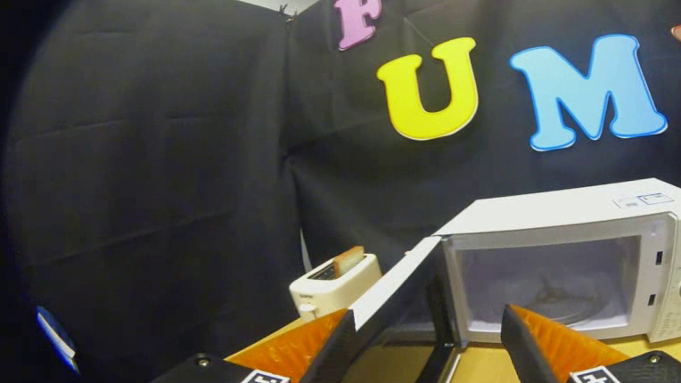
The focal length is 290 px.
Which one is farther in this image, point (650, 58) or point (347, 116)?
point (347, 116)

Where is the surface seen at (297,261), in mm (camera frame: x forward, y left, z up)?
(1031, 167, -283)

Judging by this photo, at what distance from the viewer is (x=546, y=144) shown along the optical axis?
0.543 m

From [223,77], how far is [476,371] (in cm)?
114.7

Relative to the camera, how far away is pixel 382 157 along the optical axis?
0.856 meters

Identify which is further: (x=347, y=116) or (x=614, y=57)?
(x=347, y=116)

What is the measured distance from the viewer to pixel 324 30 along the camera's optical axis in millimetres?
995

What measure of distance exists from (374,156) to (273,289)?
608mm

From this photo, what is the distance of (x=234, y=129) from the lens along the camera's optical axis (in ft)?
3.079

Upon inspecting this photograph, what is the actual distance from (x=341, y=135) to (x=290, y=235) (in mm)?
435

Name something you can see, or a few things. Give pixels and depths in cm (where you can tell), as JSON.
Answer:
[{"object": "round turntable", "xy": [564, 303], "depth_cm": 35.5}, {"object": "microwave", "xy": [591, 258]}, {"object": "white toaster", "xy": [332, 282], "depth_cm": 49.0}]

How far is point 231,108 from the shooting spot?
933mm

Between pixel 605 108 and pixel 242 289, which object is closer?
pixel 605 108

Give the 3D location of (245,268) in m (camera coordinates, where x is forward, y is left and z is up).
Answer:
(0.894, 0.324, -0.275)

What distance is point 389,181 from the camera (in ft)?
2.788

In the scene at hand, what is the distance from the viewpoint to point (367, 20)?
2.838 feet

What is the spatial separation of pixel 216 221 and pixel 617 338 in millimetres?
1015

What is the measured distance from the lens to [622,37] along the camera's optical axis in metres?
0.339
